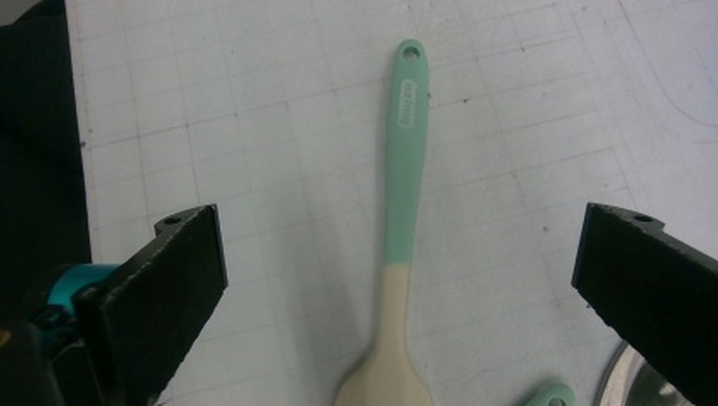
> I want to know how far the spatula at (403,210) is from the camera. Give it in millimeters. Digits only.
163
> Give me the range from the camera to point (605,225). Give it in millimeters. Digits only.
77
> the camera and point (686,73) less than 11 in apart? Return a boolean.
true
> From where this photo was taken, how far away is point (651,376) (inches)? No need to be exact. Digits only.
6
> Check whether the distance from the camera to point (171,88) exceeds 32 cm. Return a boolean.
false
